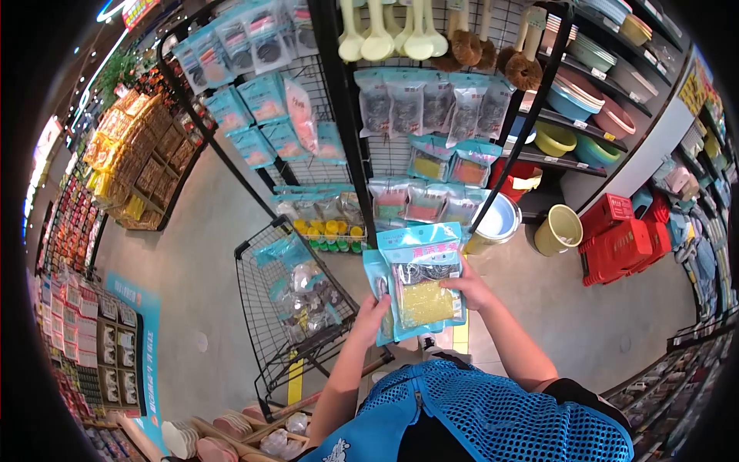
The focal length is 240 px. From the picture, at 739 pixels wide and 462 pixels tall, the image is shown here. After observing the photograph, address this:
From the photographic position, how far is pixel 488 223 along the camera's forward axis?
4.559 ft

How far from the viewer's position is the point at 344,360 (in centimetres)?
40.4

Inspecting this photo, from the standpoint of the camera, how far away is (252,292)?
3.017 ft

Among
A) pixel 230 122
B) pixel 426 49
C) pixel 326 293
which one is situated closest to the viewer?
pixel 426 49

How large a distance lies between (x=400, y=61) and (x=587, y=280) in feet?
6.651

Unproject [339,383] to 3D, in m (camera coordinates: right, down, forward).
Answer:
(-0.090, 0.282, 0.376)

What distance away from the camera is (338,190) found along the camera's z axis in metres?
1.023

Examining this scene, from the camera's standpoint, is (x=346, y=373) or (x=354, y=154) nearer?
(x=346, y=373)

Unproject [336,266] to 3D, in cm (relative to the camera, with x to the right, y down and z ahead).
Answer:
(-35.5, 22.4, 161.5)

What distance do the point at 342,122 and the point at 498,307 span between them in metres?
0.562

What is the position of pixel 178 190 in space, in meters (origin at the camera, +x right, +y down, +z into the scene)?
(-2.779, -0.592, 2.170)

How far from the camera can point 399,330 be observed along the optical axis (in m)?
0.440

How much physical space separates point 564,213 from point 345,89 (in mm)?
1660

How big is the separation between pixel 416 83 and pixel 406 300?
1.645 ft

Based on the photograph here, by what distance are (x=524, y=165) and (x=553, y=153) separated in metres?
0.304

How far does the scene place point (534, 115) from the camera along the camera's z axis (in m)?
0.451

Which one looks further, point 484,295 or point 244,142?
point 244,142

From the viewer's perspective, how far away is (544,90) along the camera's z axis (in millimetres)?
392

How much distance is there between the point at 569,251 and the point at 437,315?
177.0 centimetres

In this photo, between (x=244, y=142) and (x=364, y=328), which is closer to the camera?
(x=364, y=328)

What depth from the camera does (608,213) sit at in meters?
1.174

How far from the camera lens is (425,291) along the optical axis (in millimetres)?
425

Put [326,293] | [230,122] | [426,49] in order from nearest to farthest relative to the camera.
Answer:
[426,49] < [230,122] < [326,293]
